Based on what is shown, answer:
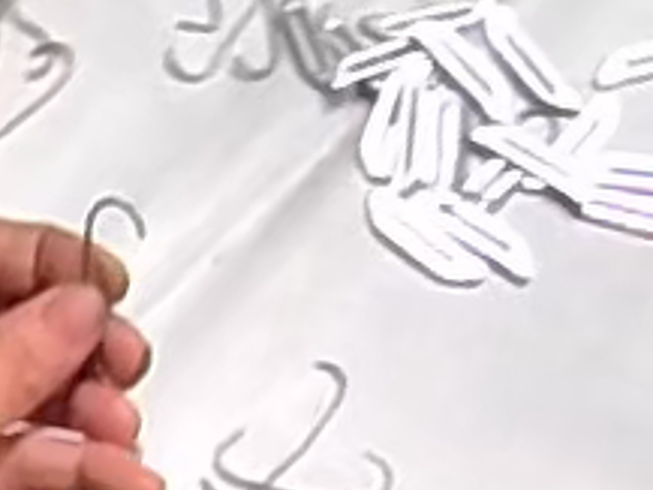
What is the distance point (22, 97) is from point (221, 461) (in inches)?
5.28

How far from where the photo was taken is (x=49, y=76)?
53.5 cm

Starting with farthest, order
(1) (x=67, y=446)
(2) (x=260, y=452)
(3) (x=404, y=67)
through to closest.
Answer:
(3) (x=404, y=67) → (2) (x=260, y=452) → (1) (x=67, y=446)

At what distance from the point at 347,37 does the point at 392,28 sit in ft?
0.048

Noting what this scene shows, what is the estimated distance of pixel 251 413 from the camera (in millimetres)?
490

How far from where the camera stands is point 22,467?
14.75 inches

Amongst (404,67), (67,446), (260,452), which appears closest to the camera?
(67,446)

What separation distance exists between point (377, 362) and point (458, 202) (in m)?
0.057

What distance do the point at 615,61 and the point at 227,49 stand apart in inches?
4.82

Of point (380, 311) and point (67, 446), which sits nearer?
point (67, 446)

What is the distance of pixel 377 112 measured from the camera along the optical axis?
53.3 centimetres

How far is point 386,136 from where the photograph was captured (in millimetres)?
530

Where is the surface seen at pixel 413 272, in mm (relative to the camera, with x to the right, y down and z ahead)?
(26, 8, 514)

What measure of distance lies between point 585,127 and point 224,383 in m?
0.141

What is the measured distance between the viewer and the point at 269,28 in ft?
1.801

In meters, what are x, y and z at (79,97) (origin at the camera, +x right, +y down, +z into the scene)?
(-0.077, -0.046, 0.534)

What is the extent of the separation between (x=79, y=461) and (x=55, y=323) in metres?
0.031

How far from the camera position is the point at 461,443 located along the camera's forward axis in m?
0.493

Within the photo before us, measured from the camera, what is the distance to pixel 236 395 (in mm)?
492

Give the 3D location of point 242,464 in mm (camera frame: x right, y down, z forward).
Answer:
(-24, 62, 483)

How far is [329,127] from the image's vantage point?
0.533 meters

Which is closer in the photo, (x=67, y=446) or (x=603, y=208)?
(x=67, y=446)

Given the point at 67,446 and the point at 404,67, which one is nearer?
the point at 67,446
